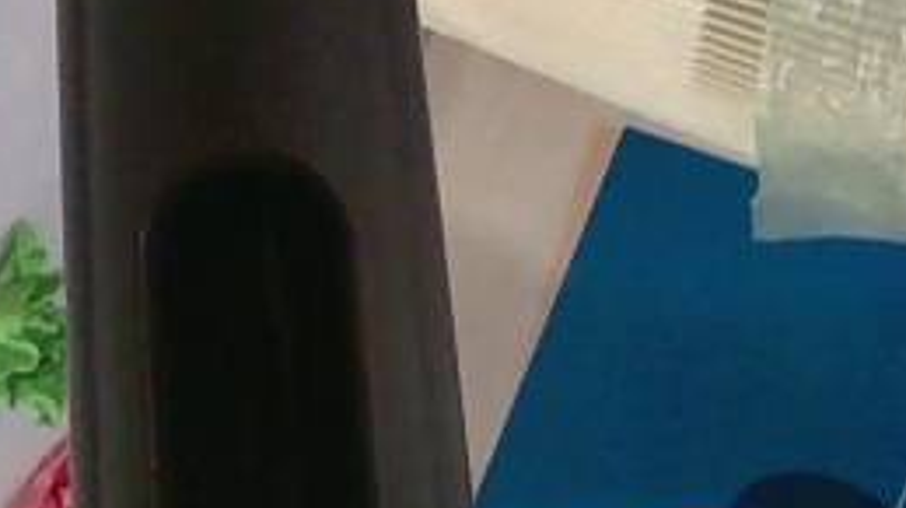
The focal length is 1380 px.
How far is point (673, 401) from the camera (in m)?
0.795
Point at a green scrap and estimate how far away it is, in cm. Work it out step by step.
Position in the image: (15, 345)
Edges: (15, 225), (15, 408)
Size in pixels = 408 - 225 = 183 px
Physical size ≈ 6.7 cm
Depth = focal length * physical size / size in pixels = 1380 * 6.7 / 183 = 50.5 cm
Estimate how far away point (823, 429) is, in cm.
76.7
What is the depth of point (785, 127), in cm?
50.9
